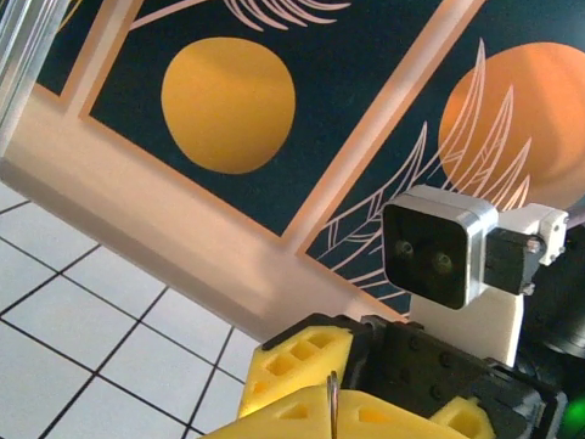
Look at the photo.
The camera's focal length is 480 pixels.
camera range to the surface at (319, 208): 26.6 inches
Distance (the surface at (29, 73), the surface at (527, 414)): 27.4 inches
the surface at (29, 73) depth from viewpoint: 25.6 inches
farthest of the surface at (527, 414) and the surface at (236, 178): the surface at (236, 178)
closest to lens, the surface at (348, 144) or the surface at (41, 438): the surface at (41, 438)
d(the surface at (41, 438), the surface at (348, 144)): 18.4 inches
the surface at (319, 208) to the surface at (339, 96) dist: 6.0 inches
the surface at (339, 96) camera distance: 24.8 inches
